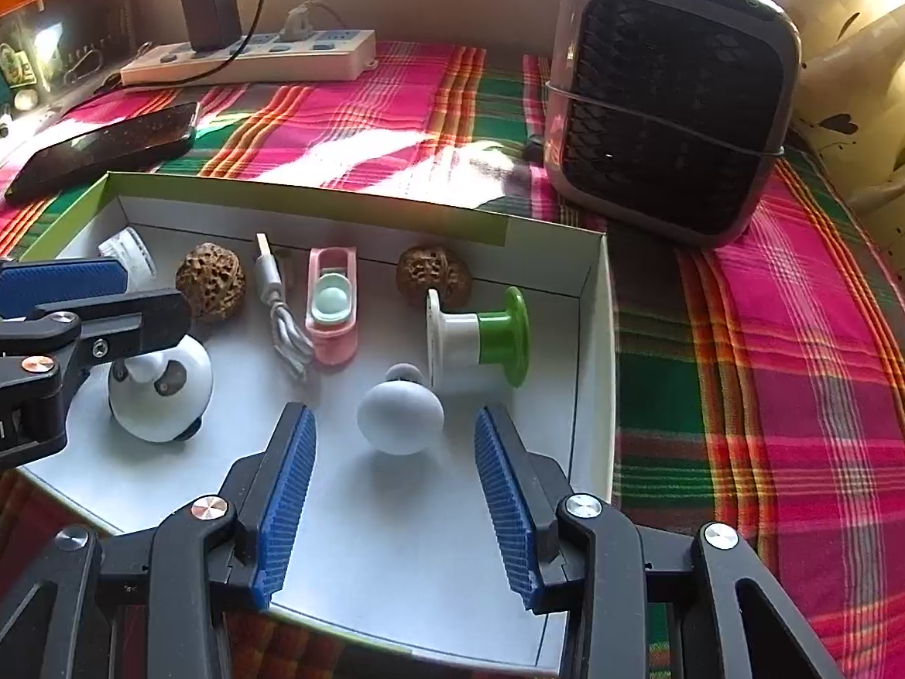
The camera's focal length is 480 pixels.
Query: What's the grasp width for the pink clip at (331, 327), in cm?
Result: approx. 1.7 centimetres
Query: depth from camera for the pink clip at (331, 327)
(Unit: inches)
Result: approx. 6.2 inches
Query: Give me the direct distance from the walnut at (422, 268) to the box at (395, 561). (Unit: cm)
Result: approx. 9.9 centimetres
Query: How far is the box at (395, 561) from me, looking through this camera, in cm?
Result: approx. 12.3 centimetres
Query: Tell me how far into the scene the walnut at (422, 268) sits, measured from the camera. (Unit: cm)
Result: approx. 17.0 centimetres
